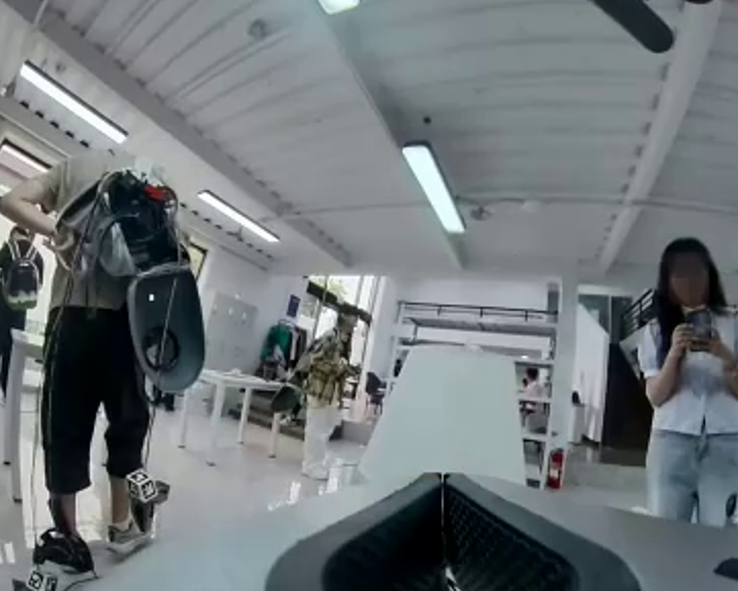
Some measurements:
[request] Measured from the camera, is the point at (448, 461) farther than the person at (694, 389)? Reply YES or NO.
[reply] NO
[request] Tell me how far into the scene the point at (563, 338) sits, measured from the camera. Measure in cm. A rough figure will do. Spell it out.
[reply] three hundred twenty-four centimetres
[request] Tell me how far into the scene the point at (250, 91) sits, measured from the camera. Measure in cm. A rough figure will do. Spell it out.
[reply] two hundred thirty-two centimetres
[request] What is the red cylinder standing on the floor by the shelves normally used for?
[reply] Putting out fires
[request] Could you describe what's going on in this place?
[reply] Several people are standing around a bright, white room with tables, shelves and a glossy floor. On the left, someone in dark cropped trousers carries a bulky load of equipment and cables, while on the right a woman with long dark hair holds up a phone. Clothes hang in the background near tall windows.
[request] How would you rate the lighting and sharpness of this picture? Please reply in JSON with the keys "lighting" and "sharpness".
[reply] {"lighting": "bright, with ceiling lights and daylight from windows", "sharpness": "somewhat soft, with little fine detail"}
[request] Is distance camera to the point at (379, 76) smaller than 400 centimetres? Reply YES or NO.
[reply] YES
